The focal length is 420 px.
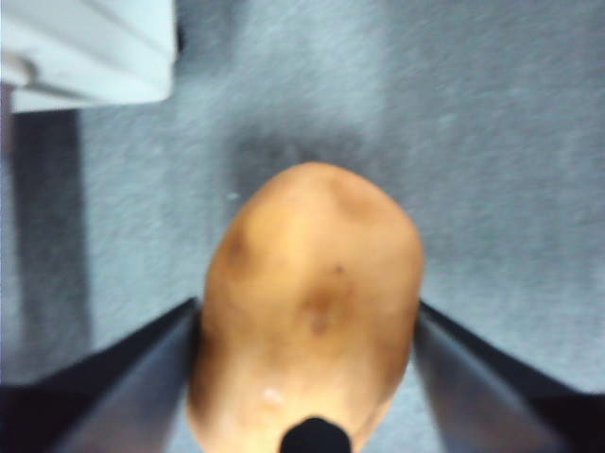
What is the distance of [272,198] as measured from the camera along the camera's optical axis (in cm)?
10.6

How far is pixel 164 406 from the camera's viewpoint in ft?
0.34

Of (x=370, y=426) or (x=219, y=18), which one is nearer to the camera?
(x=370, y=426)

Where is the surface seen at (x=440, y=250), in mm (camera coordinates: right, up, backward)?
(46, -9, -151)

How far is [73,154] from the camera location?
17.0cm

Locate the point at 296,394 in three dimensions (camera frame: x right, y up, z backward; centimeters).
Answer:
(-0.3, -3.6, -9.2)

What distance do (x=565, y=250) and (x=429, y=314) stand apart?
61 millimetres

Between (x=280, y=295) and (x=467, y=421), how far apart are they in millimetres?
51

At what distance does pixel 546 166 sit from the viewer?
5.66 inches

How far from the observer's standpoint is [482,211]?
0.485 feet

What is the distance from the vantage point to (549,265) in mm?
145

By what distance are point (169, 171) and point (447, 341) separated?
0.12m

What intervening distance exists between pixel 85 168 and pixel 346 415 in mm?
139

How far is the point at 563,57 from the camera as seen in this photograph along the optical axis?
14.1cm

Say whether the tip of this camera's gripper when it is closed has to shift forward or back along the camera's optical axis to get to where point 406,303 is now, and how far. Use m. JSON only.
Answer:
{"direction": "back", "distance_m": 0.028}

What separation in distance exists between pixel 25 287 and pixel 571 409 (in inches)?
7.62

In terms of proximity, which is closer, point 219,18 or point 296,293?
point 296,293

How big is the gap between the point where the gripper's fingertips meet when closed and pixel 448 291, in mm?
52

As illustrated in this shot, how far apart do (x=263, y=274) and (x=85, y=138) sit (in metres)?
0.12

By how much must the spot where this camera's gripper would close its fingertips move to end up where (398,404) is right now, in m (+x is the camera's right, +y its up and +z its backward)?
(0.032, -0.039, -0.022)

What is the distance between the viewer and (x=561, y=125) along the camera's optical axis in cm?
14.2

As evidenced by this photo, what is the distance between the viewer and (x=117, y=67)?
107 millimetres

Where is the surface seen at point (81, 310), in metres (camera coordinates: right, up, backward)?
(-0.093, -0.035, -0.174)

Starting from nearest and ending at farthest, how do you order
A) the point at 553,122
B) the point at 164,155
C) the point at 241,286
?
1. the point at 241,286
2. the point at 553,122
3. the point at 164,155

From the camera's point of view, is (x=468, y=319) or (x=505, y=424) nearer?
(x=505, y=424)

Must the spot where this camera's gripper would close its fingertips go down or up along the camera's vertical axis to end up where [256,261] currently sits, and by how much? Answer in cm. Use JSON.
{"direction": "up", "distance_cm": 1.7}

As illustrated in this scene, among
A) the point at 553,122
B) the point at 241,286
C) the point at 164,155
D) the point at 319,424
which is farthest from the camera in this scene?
the point at 164,155
